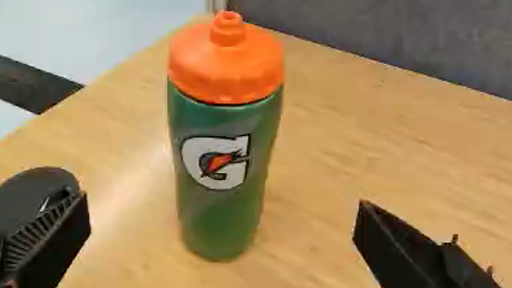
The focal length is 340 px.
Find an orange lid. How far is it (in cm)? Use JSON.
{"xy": [226, 58], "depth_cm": 18.1}
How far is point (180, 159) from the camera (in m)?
0.229
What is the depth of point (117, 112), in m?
0.464
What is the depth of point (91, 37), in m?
2.097
